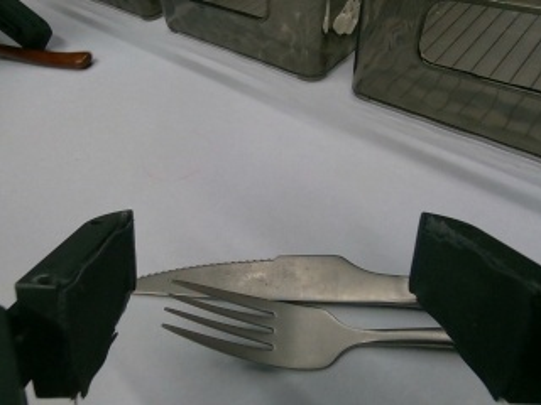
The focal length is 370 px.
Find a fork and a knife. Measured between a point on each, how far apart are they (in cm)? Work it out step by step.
Fork: pixel (303, 338), depth ≈ 13.0 cm
Knife: pixel (298, 279), depth ≈ 14.4 cm
Offset in the image plane ≈ 1.8 cm
Depth offset = 14.4 − 13.0 = 1.4 cm
Straight-line distance = √(offset in the image plane² + depth offset²) = √(1.8² + 1.4²) = 2.3 cm
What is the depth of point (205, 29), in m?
0.263
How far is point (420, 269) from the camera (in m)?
0.090
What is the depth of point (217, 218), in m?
0.170
